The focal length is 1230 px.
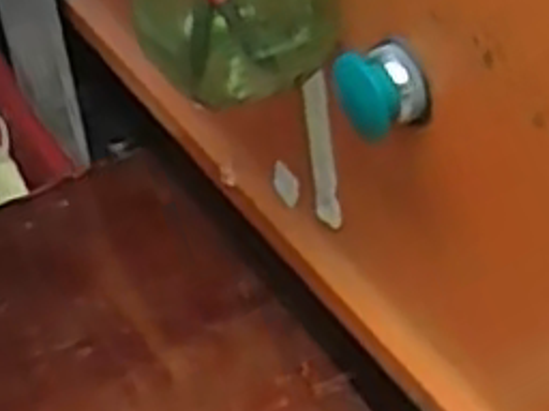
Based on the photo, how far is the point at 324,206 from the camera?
0.649 metres

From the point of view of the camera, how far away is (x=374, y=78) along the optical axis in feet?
1.633

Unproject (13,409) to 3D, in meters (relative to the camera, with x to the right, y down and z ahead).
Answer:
(-0.165, 0.129, 0.783)

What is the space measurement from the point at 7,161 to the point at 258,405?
0.465m

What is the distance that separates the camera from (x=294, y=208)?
68.5 cm

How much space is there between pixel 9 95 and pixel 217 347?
0.532 metres

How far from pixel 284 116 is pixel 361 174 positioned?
0.254ft

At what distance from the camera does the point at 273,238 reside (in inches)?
27.54

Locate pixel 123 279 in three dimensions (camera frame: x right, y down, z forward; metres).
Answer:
(-0.106, 0.052, 0.865)

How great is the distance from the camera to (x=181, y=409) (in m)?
0.774

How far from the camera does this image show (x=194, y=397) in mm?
782

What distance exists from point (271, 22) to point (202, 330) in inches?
12.98

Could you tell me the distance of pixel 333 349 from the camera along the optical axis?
0.791m

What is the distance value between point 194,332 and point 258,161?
16.2 cm

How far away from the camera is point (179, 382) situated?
0.795 meters

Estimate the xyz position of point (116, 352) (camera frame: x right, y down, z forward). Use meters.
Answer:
(-0.104, 0.096, 0.816)

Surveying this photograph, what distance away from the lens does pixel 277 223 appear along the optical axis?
694 mm
